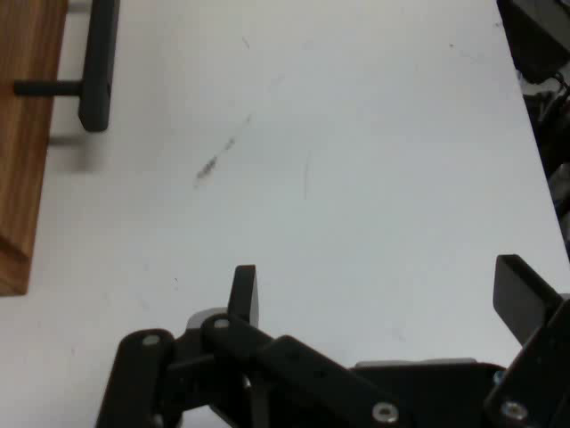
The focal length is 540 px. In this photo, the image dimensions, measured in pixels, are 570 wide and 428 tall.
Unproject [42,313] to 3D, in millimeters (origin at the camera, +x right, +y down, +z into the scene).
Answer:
(-150, 62, 336)

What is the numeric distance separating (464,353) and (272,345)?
24.5 cm

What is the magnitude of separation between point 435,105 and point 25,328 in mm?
320

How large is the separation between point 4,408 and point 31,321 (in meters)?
0.051

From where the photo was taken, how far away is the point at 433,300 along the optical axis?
0.343 meters

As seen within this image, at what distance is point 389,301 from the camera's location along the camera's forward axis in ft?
1.123

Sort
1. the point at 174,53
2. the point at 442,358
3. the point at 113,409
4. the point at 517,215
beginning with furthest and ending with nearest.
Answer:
the point at 174,53
the point at 517,215
the point at 442,358
the point at 113,409

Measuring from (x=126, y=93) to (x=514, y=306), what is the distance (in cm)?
32.9

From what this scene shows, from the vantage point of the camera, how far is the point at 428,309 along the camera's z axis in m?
0.340

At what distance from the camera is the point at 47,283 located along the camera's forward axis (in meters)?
0.344

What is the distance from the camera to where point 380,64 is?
42.3 centimetres

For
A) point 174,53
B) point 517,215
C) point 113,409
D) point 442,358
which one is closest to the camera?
point 113,409

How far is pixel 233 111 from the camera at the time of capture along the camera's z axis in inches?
15.84

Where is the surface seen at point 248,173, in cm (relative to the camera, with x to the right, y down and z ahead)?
(-2.7, -2.8, 38.0)

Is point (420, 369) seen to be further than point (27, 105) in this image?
No

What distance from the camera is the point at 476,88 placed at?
0.414 meters

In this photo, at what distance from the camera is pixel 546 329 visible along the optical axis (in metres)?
0.119

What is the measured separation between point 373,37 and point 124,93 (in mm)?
200

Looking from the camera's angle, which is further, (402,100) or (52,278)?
(402,100)

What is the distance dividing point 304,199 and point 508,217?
5.49 inches

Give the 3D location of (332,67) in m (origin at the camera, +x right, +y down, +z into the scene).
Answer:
(0.037, -0.114, 0.422)

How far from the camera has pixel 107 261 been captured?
351 millimetres

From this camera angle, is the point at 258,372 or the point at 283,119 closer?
the point at 258,372
